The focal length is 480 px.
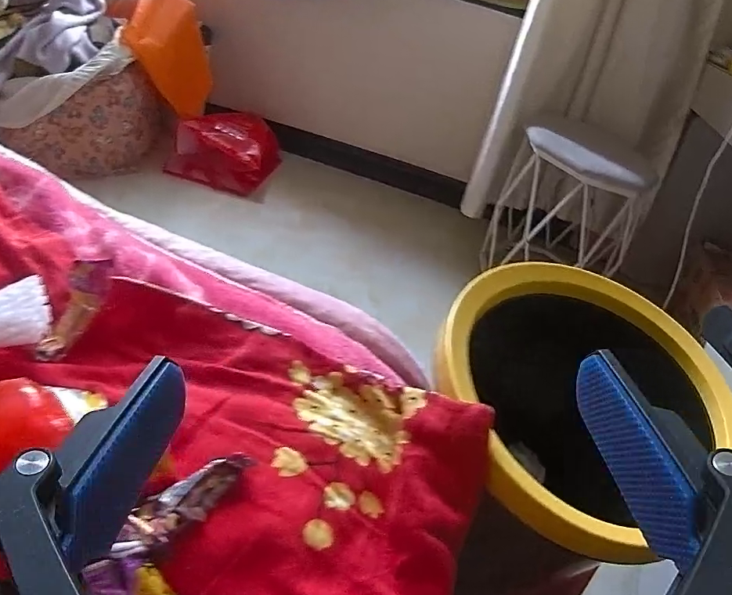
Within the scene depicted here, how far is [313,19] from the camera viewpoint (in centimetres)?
130.0

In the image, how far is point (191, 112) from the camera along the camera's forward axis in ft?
4.57

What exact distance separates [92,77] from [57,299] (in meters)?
1.13

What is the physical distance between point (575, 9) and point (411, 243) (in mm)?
780

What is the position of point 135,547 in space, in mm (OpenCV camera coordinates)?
(-98, 111, 170)

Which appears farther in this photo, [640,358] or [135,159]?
[135,159]

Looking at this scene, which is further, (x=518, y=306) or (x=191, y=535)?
(x=518, y=306)

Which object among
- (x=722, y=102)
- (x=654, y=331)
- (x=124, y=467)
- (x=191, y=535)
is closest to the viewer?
(x=124, y=467)

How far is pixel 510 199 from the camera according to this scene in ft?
3.80

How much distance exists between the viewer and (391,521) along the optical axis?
246 millimetres

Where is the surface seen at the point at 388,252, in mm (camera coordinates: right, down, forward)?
(62, -122, 1308)

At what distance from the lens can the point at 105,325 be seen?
0.29 metres

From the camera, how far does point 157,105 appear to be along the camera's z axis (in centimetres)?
134.5

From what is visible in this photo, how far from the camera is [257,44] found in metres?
1.40

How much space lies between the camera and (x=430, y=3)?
3.832ft

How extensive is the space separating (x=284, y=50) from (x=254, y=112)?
26.0 centimetres

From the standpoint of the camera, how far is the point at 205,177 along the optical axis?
4.544 ft

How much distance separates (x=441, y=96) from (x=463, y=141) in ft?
0.51

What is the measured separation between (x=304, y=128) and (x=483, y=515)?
1487 mm

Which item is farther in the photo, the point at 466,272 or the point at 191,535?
the point at 466,272

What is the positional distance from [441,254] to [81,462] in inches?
51.67

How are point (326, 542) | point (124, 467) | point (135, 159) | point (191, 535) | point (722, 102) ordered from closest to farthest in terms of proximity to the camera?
point (124, 467)
point (191, 535)
point (326, 542)
point (722, 102)
point (135, 159)

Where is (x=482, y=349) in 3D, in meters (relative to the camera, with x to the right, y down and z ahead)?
(0.095, 0.044, 0.388)
